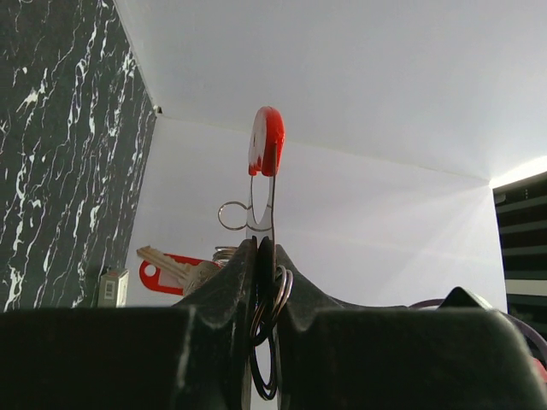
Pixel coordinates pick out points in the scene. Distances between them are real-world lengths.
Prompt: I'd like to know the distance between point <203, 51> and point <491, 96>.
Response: That's roughly 54.1 cm.

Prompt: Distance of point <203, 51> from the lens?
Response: The depth is 60.3 cm.

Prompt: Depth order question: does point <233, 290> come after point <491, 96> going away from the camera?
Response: no

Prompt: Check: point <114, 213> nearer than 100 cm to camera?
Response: yes

